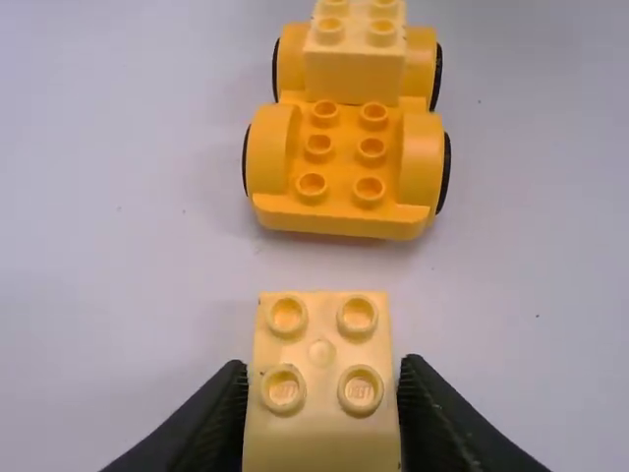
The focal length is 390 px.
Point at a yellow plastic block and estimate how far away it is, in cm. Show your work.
Pixel: (321, 407)
Edge pixels: (250, 382), (393, 382)
Apparent size = 393 - 250 = 143 px
Actual size ≈ 3.1 cm
Distance = focal length · actual size / apparent size = 390 · 3.1 / 143 = 8.5 cm
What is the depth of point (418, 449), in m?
0.080
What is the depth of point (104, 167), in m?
0.147
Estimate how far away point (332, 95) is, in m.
0.127
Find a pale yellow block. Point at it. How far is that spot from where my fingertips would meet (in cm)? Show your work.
Where the fingertips would meet: pixel (324, 379), depth ≈ 9.5 cm
Pale yellow block: pixel (355, 46), depth ≈ 11.8 cm
Ahead = object depth - fingertip depth = 11.8 - 9.5 = 2.3 cm
Right of the fingertips ≈ 0.9 cm
Down from the fingertips ≈ -9.4 cm
Distance = √(ahead² + right² + down²) = √(2.3² + 0.9² + (-9.4)²) = 9.7 cm
